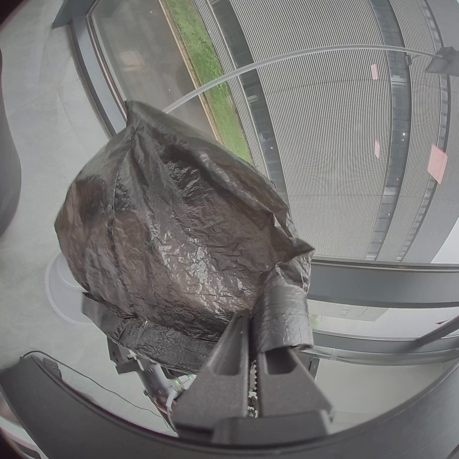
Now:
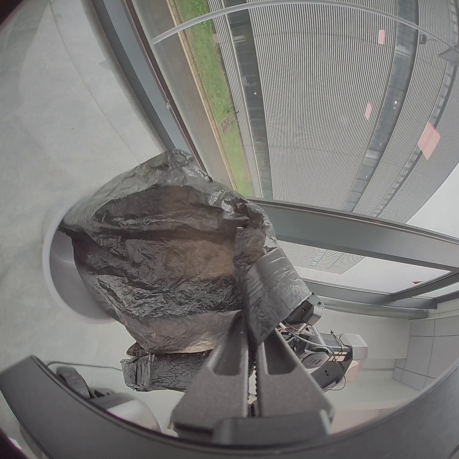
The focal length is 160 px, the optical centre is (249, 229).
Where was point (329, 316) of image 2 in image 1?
[350, 370]
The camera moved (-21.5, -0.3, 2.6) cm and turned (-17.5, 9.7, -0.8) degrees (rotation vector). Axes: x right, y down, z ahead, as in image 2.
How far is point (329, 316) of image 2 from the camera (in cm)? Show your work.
In image 1: (350, 370)
Lens distortion: too large to triangulate
Depth by eye ≈ 198.5 cm
